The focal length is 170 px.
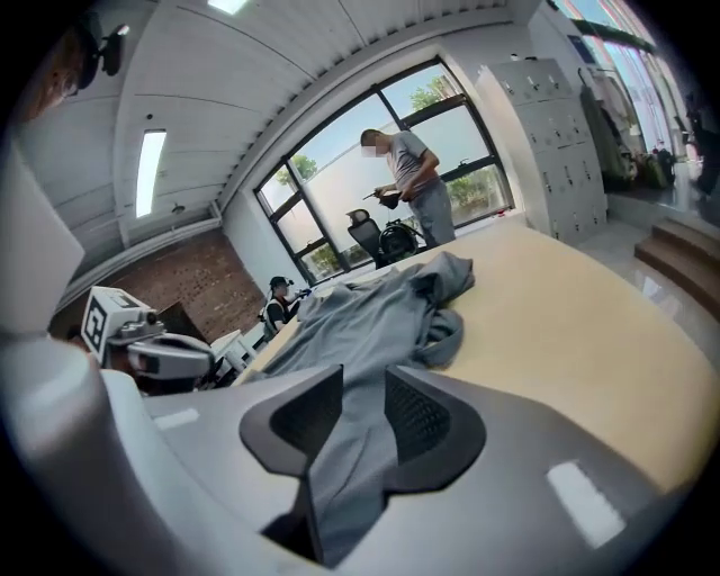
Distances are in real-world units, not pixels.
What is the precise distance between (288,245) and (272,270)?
570 mm

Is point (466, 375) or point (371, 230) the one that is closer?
point (466, 375)

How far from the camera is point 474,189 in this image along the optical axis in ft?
5.807

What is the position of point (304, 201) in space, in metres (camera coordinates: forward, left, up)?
(2.402, 0.950, 1.287)

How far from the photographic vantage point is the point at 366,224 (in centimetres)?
173.9

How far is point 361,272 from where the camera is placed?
2.457 metres

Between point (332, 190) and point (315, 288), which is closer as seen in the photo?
point (332, 190)

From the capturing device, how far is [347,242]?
8.566ft

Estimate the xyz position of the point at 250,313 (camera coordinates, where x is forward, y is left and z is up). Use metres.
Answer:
(3.027, 2.331, -0.585)

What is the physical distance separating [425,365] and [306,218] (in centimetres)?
285.2

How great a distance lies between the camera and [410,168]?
1114mm

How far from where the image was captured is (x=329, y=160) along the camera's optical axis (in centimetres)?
207.3

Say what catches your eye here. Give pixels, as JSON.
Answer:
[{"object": "grey shirt", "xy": [370, 311]}]

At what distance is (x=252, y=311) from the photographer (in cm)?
307.8

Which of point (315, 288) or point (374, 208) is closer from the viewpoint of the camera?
point (374, 208)

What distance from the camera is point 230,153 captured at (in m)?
1.639

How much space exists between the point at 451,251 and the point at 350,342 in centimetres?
45.6

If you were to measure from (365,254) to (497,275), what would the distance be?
238.2 centimetres
